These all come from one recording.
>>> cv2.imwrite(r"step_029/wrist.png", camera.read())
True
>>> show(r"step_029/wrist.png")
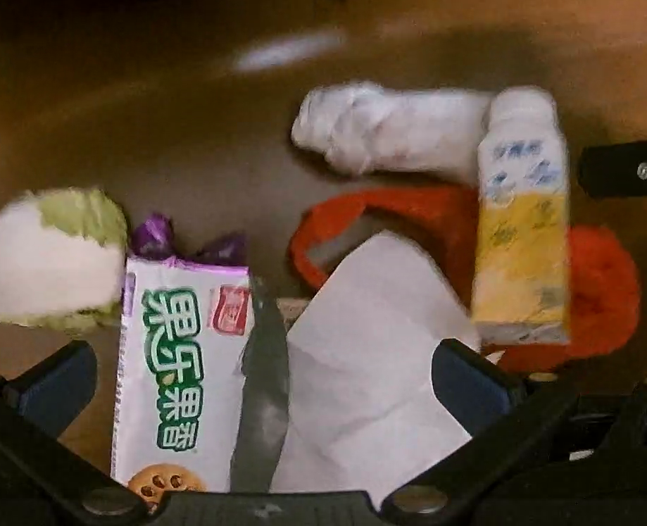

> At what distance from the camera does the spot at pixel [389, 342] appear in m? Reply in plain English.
Looks like 0.253 metres.
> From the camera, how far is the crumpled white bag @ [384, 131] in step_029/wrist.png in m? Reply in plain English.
It's 0.259 metres away.
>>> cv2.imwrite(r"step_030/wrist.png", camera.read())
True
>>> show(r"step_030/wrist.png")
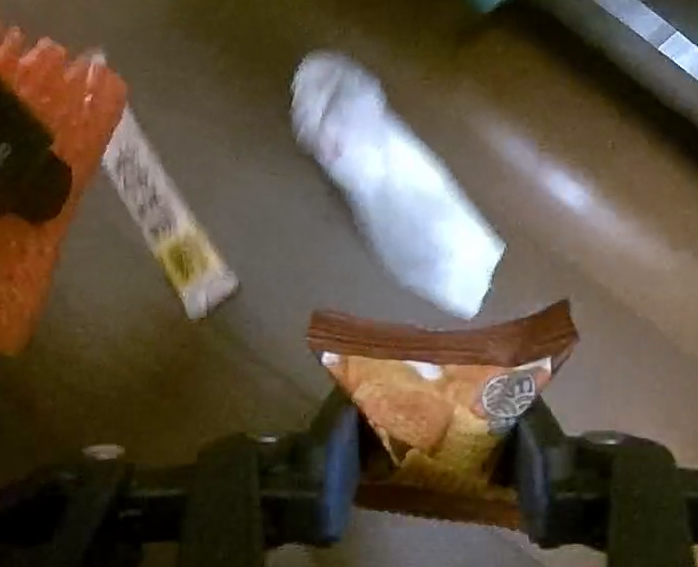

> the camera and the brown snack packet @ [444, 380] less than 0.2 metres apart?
yes
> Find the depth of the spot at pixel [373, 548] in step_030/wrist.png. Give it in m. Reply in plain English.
About 0.365 metres.
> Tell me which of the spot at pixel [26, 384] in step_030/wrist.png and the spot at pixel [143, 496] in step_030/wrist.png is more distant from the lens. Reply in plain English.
Farther: the spot at pixel [26, 384] in step_030/wrist.png
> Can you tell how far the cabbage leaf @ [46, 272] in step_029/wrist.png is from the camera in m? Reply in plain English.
Close to 0.233 metres.
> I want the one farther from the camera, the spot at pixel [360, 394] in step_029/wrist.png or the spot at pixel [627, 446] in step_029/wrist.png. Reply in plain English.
The farther one is the spot at pixel [360, 394] in step_029/wrist.png.
